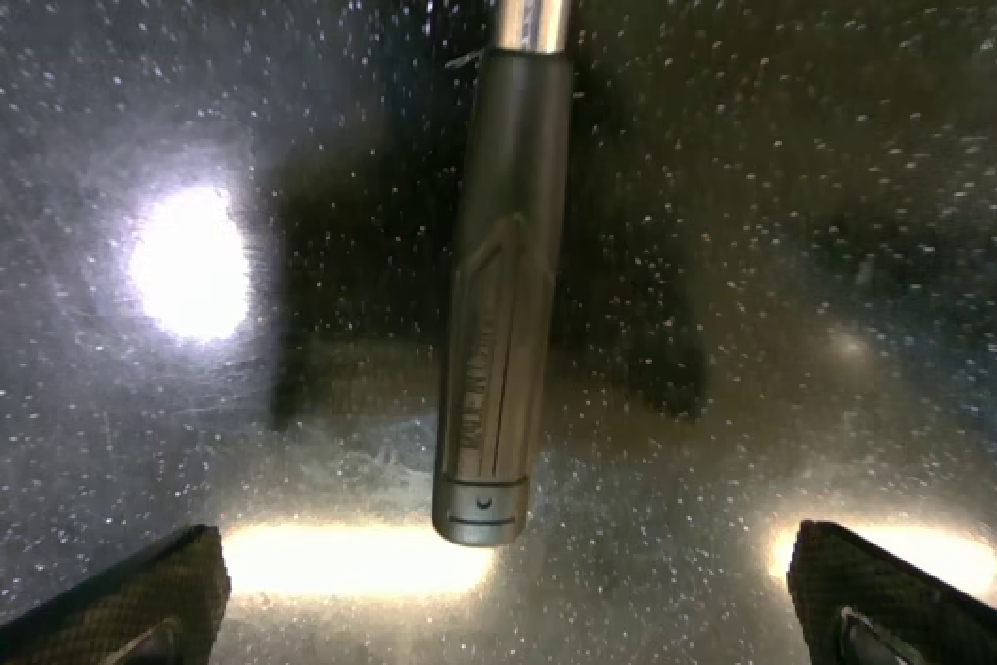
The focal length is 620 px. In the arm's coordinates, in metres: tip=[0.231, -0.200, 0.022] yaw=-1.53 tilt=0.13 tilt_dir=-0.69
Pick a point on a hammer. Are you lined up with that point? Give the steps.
Hammer: at (496, 283)
Where the gripper would land: (509, 519)
Gap right in the picture ~ -0.002 m
Gap up in the picture ~ 0.040 m
Picture right, in the arm's axes = (cos(yaw), sin(yaw)) = (cos(-1.53), sin(-1.53)) = (0.041, -0.999)
Picture up, in the arm's axes = (-sin(yaw), cos(yaw)) = (0.999, 0.041)
Move = gap right * picture right + gap up * picture up = -0.002 * (0.041, -0.999) + 0.040 * (0.999, 0.041) = (0.040, 0.004) m
Target = tip + move = (0.231, -0.200) + (0.040, 0.004) = (0.271, -0.196) m
Distance to move = sqrt(0.040**2 + 0.004**2) = 0.040 m
Lined up (within 0.02 m)? 0.040 >= 0.02, so no
